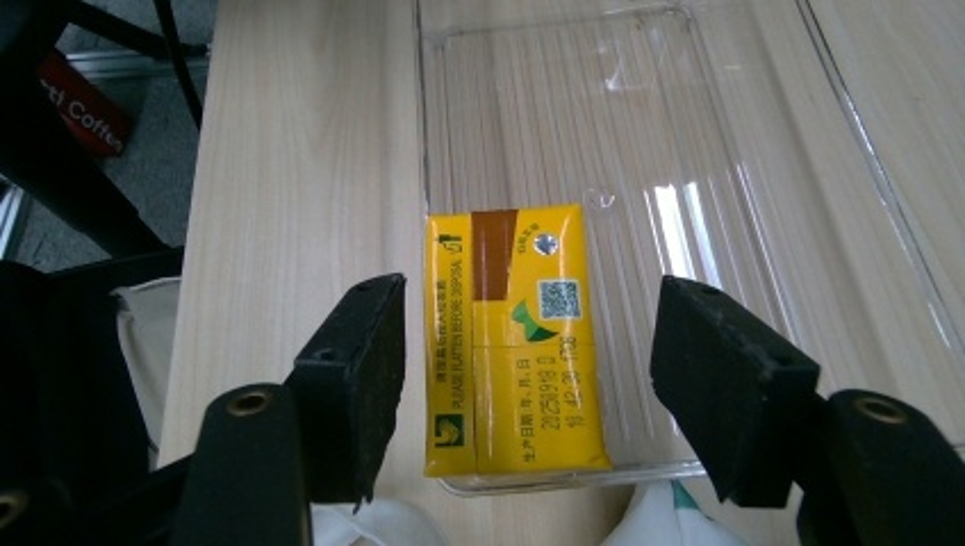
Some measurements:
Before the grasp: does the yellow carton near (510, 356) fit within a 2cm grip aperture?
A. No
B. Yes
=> A
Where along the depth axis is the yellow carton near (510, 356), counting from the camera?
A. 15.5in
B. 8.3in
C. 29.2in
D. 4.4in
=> D
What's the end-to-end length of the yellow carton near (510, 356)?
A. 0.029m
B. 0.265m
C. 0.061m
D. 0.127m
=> C
